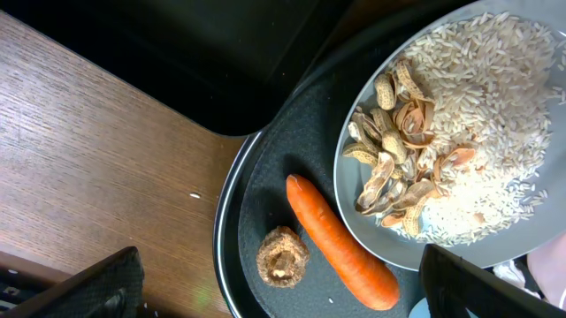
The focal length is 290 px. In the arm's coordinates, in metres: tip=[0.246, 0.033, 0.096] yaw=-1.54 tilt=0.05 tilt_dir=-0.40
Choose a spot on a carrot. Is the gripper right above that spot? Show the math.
Carrot: at (340, 243)
Spot straight below the gripper: (279, 148)
Offset right in the image ≈ 0.041 m
Offset up in the image ≈ -0.059 m
Image right, in the arm's axes = (cos(yaw), sin(yaw)) = (cos(-1.54), sin(-1.54)) = (0.031, -1.000)
Image up, in the arm's axes = (-sin(yaw), cos(yaw)) = (1.000, 0.031)
Move = offset right × image right + offset up × image up = 0.041 × (0.031, -1.000) + (-0.059) × (1.000, 0.031) = (-0.058, -0.043) m
Target = tip + move = (0.246, 0.033) + (-0.058, -0.043) = (0.188, -0.010) m
Distance to move = √((-0.058)² + (-0.043)²) = 0.072 m
Lined up (within 0.02 m)? 0.072 ≥ 0.02, so no
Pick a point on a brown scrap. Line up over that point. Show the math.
Brown scrap: at (282, 257)
Spot straight below the gripper: (279, 148)
Offset right in the image ≈ 0.003 m
Offset up in the image ≈ -0.075 m
Image right, in the arm's axes = (cos(yaw), sin(yaw)) = (cos(-1.54), sin(-1.54)) = (0.031, -1.000)
Image up, in the arm's axes = (-sin(yaw), cos(yaw)) = (1.000, 0.031)
Move = offset right × image right + offset up × image up = 0.003 × (0.031, -1.000) + (-0.075) × (1.000, 0.031) = (-0.075, -0.005) m
Target = tip + move = (0.246, 0.033) + (-0.075, -0.005) = (0.171, 0.028) m
Distance to move = √((-0.075)² + (-0.005)²) = 0.075 m
Lined up already (within 0.02 m)? 0.075 ≥ 0.02, so no
